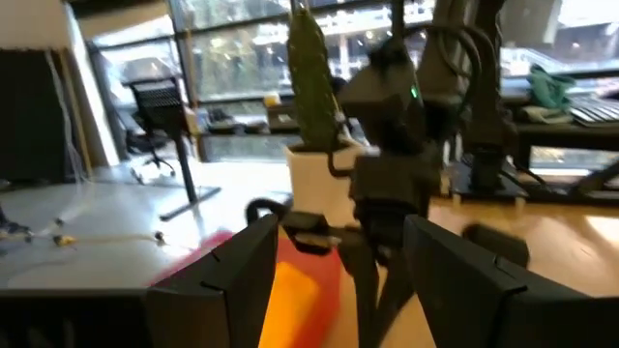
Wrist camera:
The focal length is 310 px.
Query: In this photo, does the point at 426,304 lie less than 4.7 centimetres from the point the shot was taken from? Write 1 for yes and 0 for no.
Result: 0
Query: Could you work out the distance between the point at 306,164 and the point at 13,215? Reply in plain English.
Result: Approximately 389 centimetres.
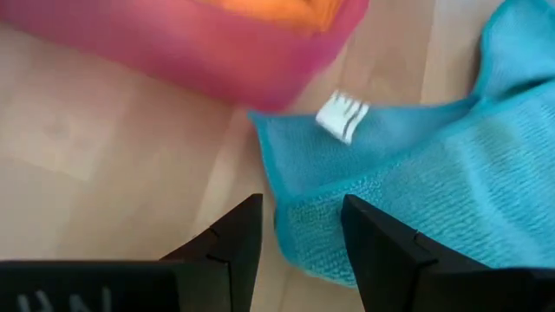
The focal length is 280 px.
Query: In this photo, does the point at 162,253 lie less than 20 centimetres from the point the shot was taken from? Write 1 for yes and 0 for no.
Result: 1
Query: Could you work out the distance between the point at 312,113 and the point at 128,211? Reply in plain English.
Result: Approximately 10 centimetres.
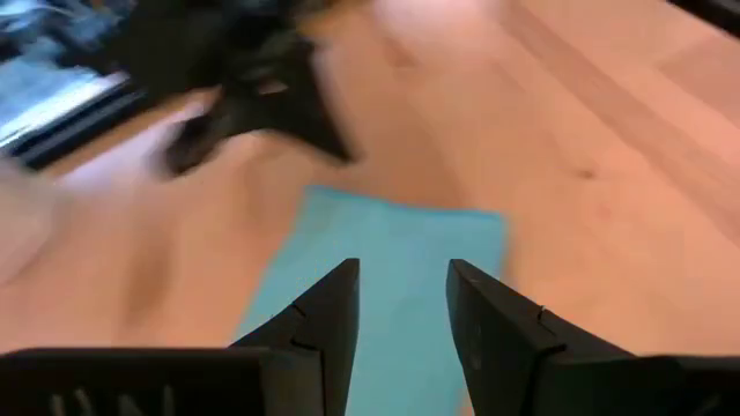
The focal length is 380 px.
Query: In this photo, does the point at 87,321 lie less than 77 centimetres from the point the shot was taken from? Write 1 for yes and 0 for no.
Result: 1
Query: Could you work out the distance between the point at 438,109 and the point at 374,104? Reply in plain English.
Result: Approximately 6 centimetres.
